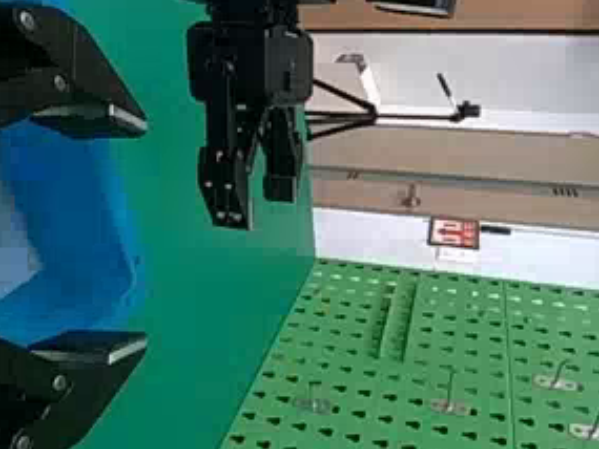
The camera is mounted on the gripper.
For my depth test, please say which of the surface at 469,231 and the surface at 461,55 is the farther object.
The surface at 461,55, it's more distant.
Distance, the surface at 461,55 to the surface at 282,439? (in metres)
2.55 metres or so.
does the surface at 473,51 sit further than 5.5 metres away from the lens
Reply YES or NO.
NO
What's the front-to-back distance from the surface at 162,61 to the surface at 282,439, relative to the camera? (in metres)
Something like 0.21 metres.
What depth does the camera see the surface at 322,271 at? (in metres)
Somewhere near 1.21 metres.
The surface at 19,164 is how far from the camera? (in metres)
Somewhere near 0.36 metres.
